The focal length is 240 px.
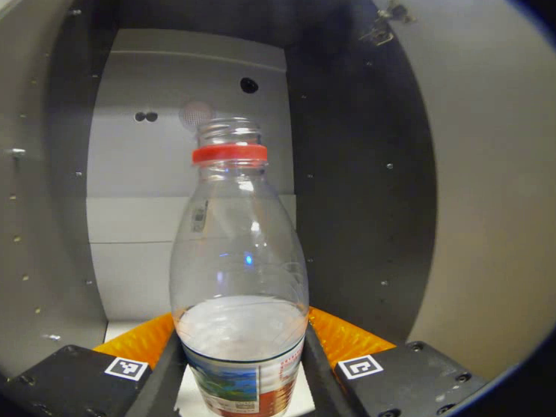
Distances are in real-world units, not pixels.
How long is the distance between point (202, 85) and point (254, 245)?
1.289ft

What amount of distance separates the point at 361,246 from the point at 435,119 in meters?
0.208

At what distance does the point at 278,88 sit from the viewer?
0.432 metres

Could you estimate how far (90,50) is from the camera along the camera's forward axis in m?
0.169

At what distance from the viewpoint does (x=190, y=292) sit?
89 millimetres

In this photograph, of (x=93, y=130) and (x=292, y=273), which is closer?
(x=292, y=273)

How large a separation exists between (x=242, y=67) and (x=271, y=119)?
0.138 m

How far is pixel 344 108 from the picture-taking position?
1.049 ft

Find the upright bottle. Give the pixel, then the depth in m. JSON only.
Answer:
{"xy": [239, 273], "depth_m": 0.088}

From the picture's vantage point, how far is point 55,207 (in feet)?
0.524

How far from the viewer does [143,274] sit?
1.062 feet

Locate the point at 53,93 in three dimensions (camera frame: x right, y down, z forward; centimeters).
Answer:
(-19.8, -11.6, 11.8)

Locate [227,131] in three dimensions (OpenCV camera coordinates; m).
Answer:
(-0.021, -0.037, 0.094)

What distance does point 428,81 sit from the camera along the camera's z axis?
0.605 ft

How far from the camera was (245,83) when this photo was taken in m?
0.397

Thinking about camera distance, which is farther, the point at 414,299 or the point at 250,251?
the point at 414,299

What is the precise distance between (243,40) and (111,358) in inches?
22.64
